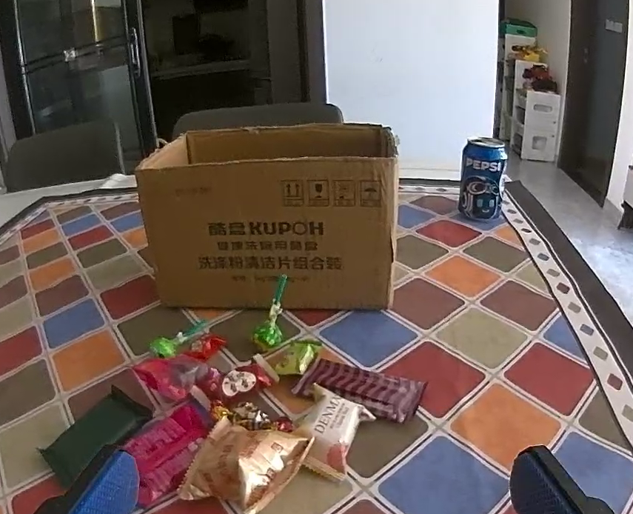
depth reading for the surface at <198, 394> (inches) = 13.2
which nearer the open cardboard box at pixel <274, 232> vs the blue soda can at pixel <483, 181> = open cardboard box
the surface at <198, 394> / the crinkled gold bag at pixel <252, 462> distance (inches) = 4.3
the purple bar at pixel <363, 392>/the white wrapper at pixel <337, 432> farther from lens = purple bar
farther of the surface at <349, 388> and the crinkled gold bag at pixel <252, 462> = surface at <349, 388>
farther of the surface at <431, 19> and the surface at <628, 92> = surface at <628, 92>
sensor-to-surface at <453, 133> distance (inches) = 61.8
